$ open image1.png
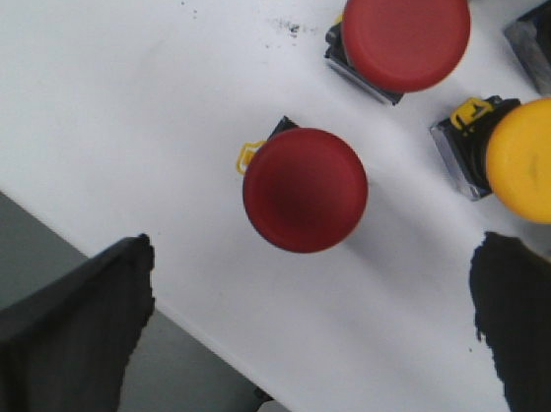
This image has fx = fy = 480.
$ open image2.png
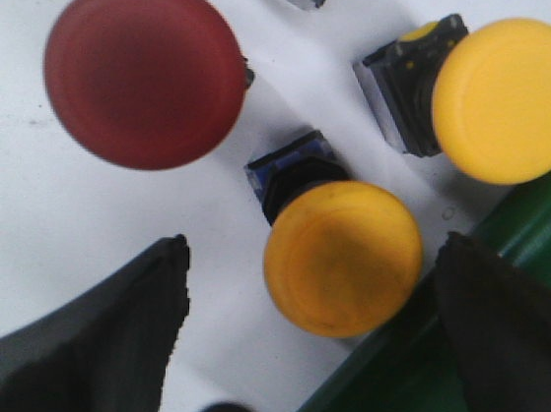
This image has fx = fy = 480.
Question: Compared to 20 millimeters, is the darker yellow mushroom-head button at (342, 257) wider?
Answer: yep

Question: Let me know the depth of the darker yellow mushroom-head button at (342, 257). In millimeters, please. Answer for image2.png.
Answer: around 112 millimeters

